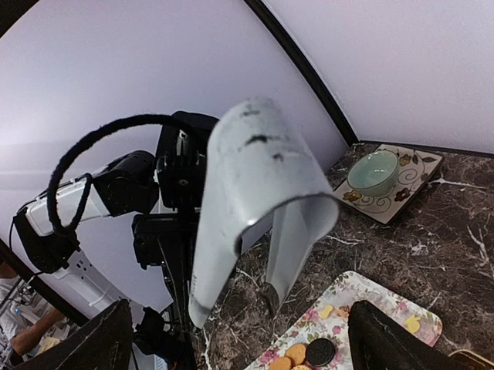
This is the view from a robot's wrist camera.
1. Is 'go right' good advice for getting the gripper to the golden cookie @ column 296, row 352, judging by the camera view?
yes
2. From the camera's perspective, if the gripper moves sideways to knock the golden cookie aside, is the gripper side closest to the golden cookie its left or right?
right
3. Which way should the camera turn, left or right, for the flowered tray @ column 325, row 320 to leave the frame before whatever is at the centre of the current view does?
left
